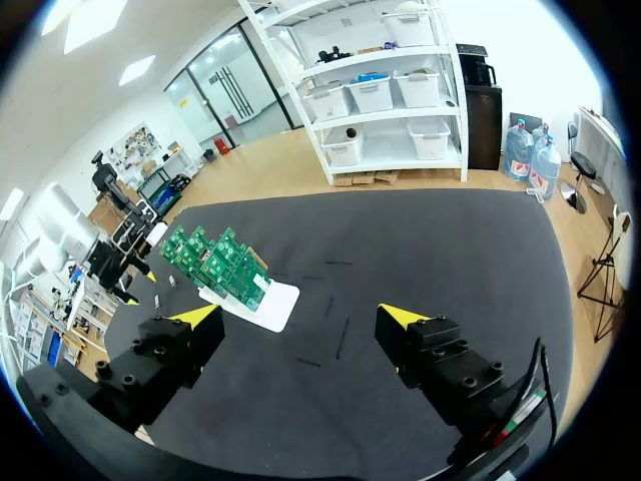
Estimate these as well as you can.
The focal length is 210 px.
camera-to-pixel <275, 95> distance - 2.96 m.
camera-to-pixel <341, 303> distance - 0.29 m.
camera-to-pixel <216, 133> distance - 4.11 m.
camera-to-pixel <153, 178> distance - 3.37 m.
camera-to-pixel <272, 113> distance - 3.27 m.
